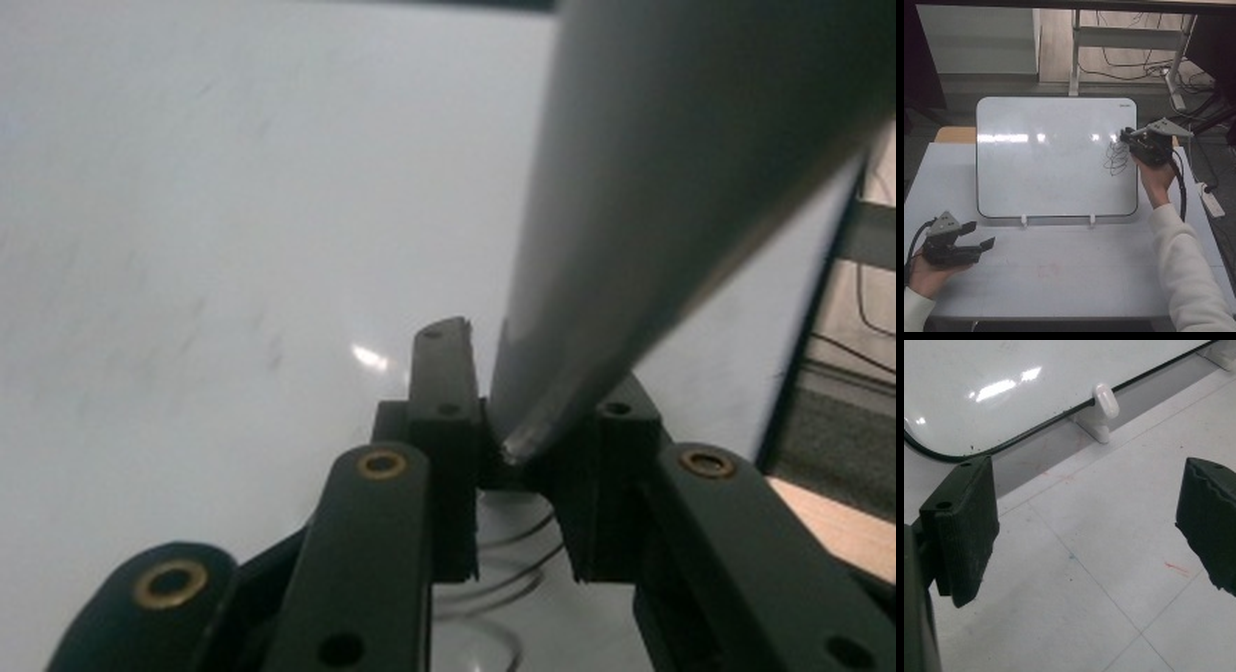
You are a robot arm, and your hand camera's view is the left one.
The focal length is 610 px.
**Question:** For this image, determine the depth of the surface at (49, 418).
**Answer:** 16.6 centimetres

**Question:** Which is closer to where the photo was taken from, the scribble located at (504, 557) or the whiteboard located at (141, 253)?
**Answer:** The scribble

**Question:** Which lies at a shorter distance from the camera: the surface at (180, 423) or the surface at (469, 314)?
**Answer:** The surface at (469, 314)

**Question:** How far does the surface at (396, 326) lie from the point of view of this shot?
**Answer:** 13.7 centimetres

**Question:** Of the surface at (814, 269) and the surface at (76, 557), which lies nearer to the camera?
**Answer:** The surface at (814, 269)

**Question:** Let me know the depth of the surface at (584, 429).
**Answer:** 7.9 centimetres

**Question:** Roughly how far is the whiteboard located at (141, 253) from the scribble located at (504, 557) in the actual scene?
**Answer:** 13.4 centimetres

